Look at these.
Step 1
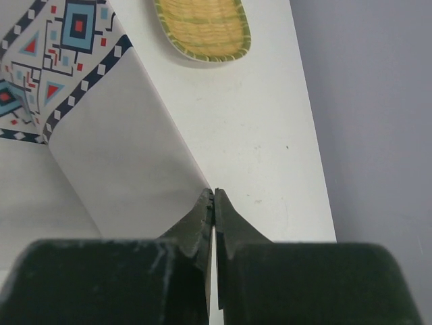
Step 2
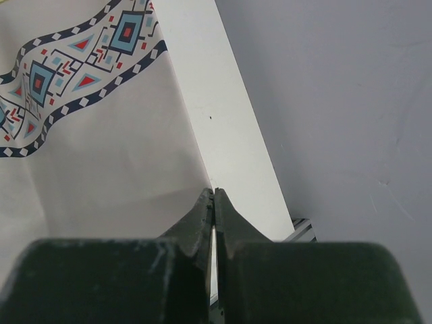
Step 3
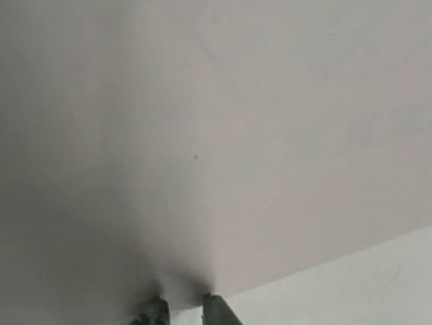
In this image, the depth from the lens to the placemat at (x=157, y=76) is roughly 10.9 cm.
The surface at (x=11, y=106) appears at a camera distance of 9.6 cm.
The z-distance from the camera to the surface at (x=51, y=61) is 9.6 cm.
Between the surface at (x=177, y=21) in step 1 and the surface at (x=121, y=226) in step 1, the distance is 31.9 cm.
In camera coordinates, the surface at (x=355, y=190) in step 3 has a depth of 16.6 cm.
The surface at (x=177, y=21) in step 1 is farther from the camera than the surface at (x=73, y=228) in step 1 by 10.0 cm.
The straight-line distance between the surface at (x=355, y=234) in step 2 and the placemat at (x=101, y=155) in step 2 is 44.6 cm.
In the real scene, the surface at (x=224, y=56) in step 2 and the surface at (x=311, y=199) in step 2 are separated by 31.5 cm, point to point.
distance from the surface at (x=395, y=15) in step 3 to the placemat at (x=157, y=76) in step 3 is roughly 6.2 cm
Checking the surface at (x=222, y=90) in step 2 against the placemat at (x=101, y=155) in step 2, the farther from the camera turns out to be the surface at (x=222, y=90) in step 2.
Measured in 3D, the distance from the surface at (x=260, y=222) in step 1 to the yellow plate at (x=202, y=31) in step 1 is 32.9 cm.
